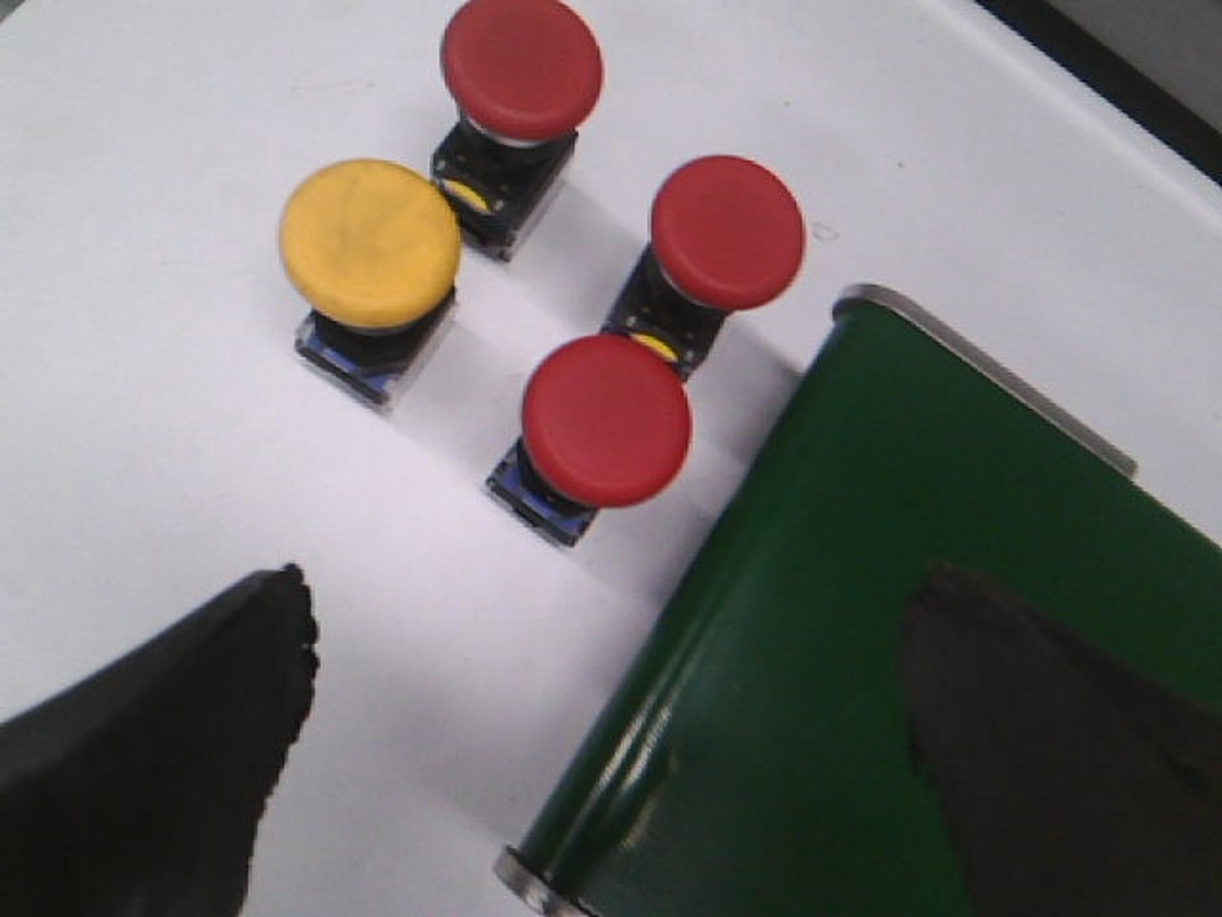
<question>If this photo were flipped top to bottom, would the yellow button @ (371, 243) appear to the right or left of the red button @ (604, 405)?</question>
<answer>Left</answer>
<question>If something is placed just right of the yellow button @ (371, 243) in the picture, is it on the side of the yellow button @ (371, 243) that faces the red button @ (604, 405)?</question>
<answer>Yes</answer>
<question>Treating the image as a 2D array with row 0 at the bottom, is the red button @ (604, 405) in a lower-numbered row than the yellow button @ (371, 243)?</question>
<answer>Yes</answer>
